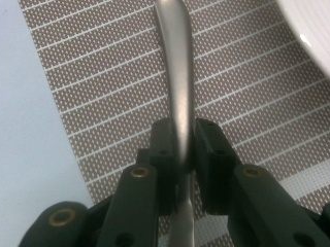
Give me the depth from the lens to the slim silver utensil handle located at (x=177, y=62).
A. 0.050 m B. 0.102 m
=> B
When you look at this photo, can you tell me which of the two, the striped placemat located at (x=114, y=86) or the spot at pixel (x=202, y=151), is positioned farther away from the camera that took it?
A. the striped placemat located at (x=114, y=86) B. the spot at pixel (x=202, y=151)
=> A
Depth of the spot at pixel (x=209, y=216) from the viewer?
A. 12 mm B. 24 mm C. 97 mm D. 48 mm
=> C
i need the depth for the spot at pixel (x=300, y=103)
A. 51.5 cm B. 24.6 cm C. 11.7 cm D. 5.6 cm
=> C
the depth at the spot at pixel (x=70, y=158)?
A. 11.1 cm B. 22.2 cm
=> A
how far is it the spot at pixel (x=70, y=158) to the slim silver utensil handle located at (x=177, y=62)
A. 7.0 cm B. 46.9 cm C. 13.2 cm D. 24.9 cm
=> A
